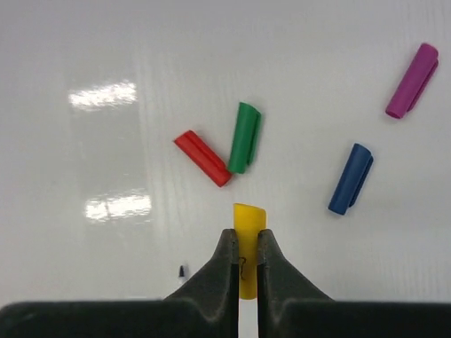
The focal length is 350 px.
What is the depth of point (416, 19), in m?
0.200
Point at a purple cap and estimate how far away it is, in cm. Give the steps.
Location: (424, 64)
Opposite edges: (395, 117), (433, 47)
Apparent span = √((433 − 395)² + (117 − 47)²) = 80 px
True span ≈ 4.3 cm
Distance from the camera = focal length × true span ÷ apparent span = 350 × 4.3 ÷ 80 = 18.8 cm
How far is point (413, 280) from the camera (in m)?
0.210
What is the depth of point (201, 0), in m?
0.214
